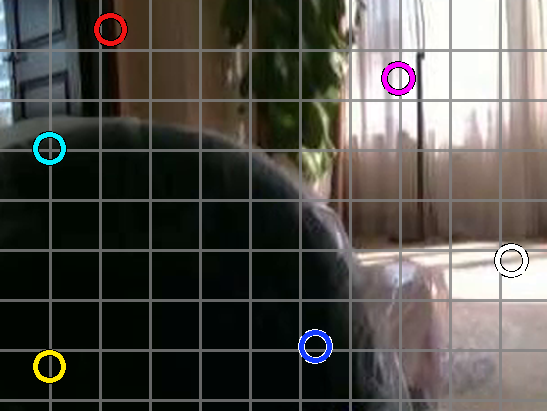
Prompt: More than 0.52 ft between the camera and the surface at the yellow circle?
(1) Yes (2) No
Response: 1

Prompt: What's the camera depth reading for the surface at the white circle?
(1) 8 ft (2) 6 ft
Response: 1

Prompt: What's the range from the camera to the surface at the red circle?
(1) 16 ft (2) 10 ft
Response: 2

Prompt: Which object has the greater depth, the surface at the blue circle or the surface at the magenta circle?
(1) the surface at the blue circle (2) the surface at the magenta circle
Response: 2

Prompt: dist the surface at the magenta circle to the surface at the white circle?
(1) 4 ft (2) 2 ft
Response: 1

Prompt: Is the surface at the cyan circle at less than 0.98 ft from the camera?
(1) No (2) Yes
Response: 2

